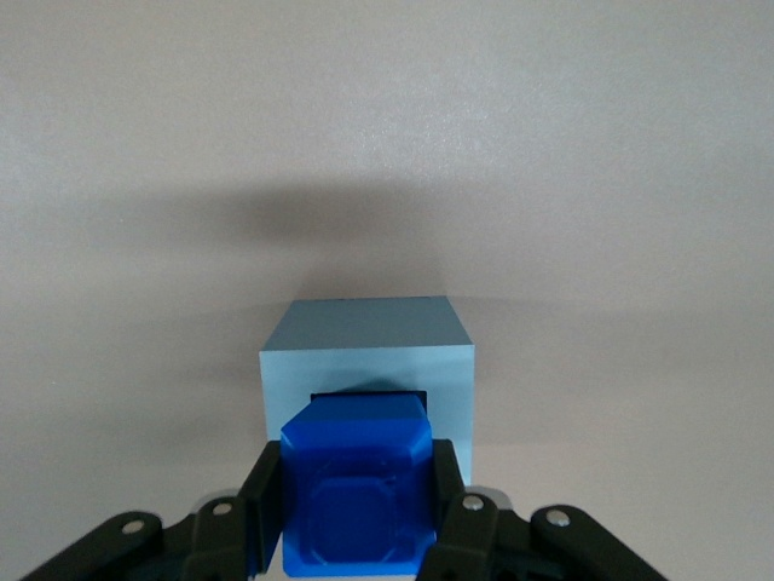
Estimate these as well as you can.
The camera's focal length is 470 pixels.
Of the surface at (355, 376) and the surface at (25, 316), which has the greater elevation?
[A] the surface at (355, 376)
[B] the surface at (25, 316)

[A]

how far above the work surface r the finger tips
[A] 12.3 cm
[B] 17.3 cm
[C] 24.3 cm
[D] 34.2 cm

[A]

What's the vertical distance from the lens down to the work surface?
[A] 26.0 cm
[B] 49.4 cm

[A]

